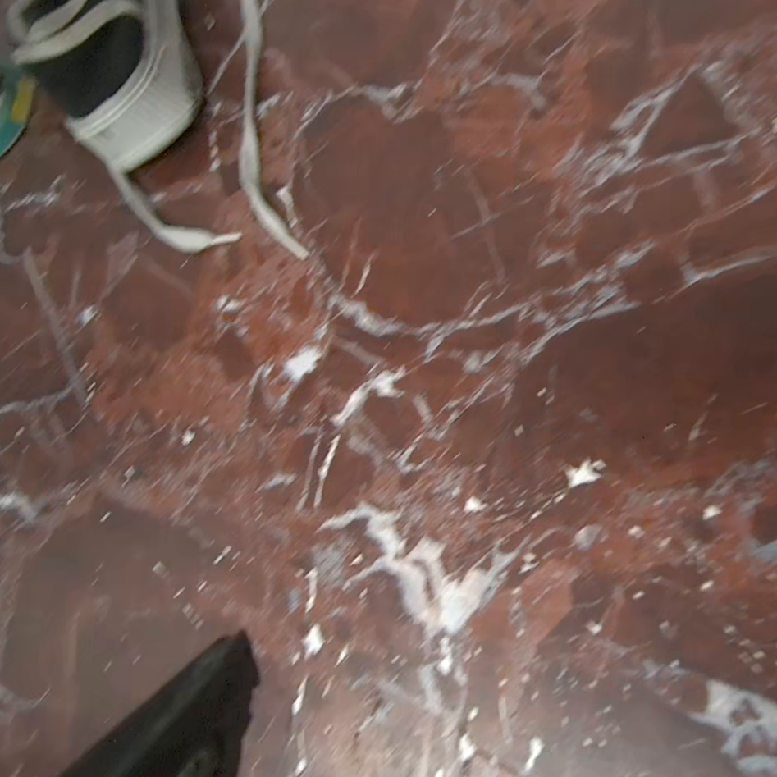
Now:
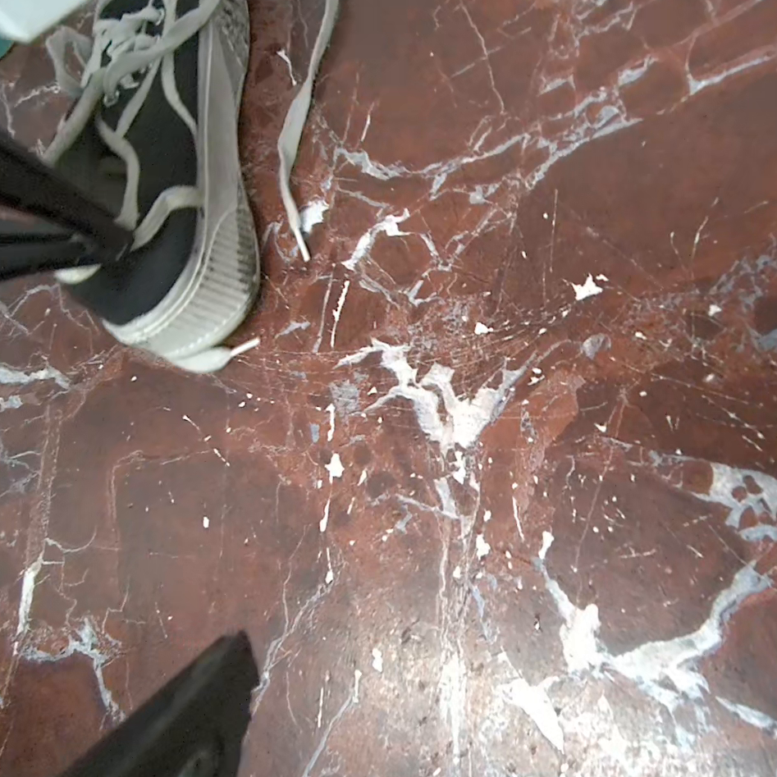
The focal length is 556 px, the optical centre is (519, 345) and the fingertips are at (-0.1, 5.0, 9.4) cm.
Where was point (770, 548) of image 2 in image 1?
out of view
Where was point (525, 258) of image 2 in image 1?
[520, 434]
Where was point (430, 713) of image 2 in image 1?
out of view
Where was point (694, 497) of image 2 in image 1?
[690, 717]
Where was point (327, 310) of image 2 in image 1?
[314, 466]
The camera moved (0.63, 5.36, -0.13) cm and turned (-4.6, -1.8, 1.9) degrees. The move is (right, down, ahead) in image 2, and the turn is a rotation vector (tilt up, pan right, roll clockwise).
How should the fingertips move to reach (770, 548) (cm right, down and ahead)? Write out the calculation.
Match in image 1: out of view, so can't triangulate
Depth by eye ≈ 19.7 cm
Right of the camera ≈ 8.9 cm
Down from the camera ≈ 6.8 cm
Offset = (right, down, depth) − fingertips = (8.9, 6.8, 19.7) − (-0.1, 5.0, 9.4) = (9.0, 1.8, 10.3) cm
If I closed now, would that point be between the fingertips? no
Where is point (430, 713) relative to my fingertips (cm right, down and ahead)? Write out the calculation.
Match in image 1: out of view, so can't triangulate
Depth by eye ≈ 23.1 cm
Right of the camera ≈ -3.7 cm
Down from the camera ≈ 14.3 cm
Offset = (right, down, depth) − fingertips = (-3.7, 14.3, 23.1) − (-0.1, 5.0, 9.4) = (-3.6, 9.3, 13.7) cm
If I closed now, would that point be between the fingertips? no
